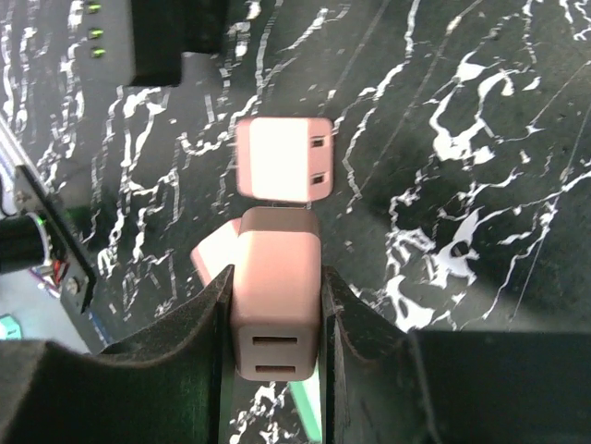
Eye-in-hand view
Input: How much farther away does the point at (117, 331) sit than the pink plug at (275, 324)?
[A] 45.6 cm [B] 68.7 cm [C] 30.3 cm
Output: C
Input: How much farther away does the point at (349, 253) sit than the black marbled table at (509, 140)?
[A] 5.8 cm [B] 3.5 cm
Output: A
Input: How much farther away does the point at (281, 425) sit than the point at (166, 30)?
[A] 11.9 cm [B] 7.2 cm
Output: B
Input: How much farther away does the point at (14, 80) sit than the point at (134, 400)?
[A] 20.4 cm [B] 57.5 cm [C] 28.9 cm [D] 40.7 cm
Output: D
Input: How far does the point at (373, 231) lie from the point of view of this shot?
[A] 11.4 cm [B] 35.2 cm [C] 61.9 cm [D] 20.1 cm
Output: D
